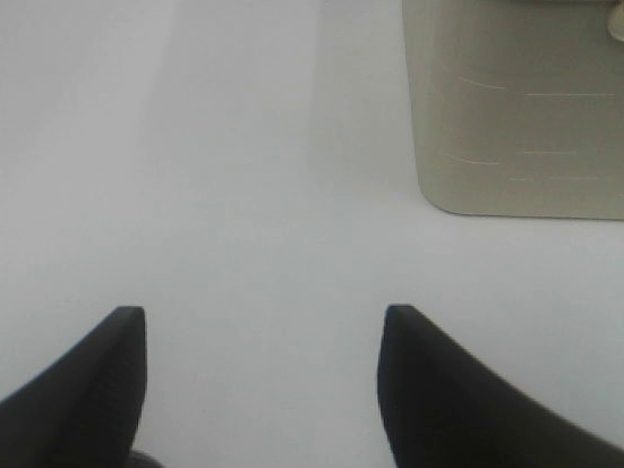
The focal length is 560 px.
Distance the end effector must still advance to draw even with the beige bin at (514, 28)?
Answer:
20.1 cm more.
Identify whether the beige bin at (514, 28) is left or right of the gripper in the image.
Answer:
Should be right.
